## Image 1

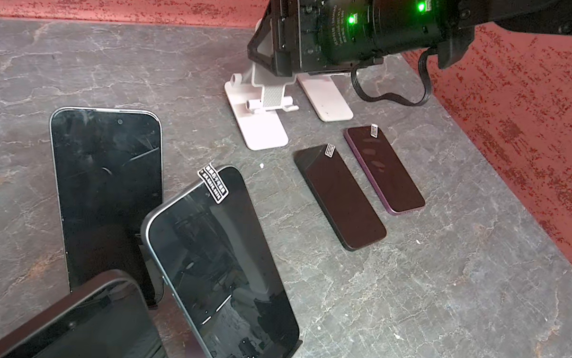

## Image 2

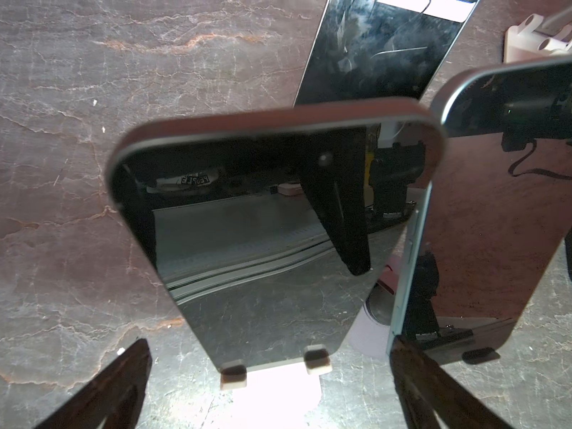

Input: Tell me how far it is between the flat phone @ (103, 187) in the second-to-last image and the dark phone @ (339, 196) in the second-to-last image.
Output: Best guess: 30.4 cm.
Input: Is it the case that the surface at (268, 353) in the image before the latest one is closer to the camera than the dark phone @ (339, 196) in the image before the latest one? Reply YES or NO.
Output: YES
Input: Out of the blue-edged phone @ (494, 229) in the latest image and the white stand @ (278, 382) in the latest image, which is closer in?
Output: The blue-edged phone is closer.
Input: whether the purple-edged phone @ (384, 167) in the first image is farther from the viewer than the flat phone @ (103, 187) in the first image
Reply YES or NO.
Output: YES
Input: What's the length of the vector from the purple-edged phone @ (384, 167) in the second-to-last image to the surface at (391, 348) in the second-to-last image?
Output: Looks like 24.9 cm.
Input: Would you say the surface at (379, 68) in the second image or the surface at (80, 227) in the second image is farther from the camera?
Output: The surface at (80, 227) in the second image is the farther one.
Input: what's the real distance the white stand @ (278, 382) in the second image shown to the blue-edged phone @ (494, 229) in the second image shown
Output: They're about 16.9 cm apart.
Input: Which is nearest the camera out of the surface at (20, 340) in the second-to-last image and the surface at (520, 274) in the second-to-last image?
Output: Pretty sure it's the surface at (20, 340) in the second-to-last image.
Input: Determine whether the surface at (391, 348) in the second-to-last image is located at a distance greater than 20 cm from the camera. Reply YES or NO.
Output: YES
